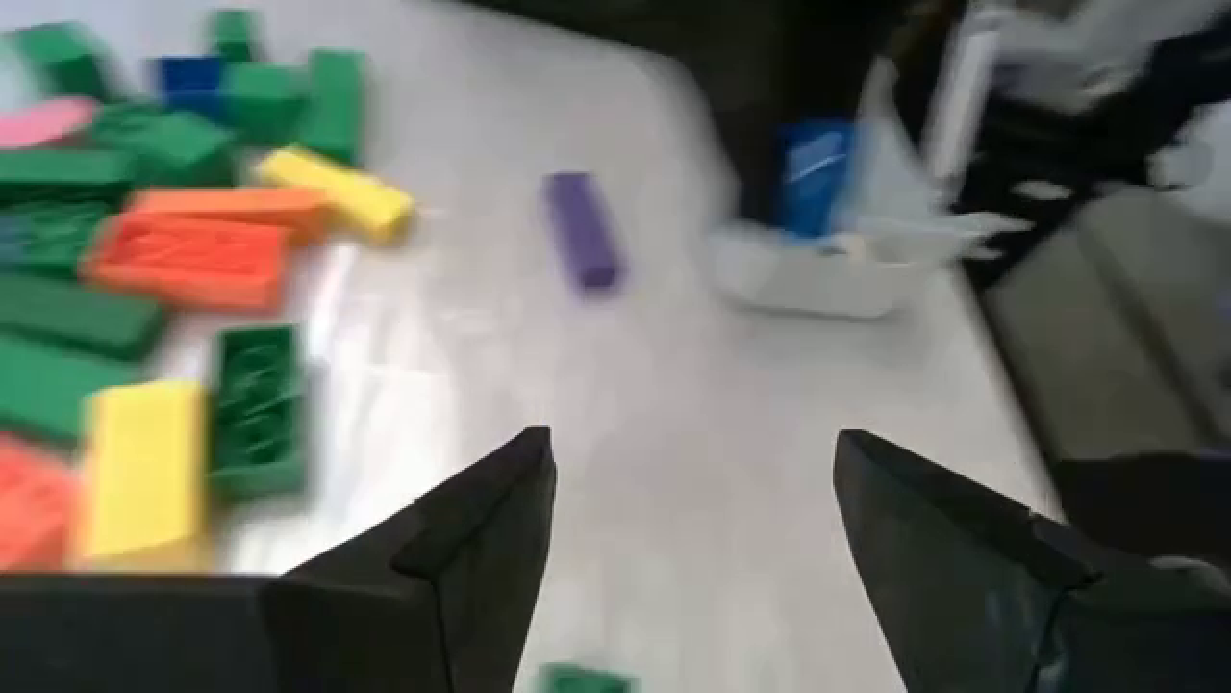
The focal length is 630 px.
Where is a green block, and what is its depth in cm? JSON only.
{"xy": [258, 451], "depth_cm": 22.6}
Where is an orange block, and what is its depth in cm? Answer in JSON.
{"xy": [206, 262], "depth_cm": 26.4}
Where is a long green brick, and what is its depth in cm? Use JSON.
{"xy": [104, 324], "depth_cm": 24.2}
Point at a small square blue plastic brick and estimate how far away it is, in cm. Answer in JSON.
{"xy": [189, 76], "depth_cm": 31.8}
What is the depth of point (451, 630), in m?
0.06
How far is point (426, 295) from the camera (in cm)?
31.1
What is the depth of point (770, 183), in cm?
18.0
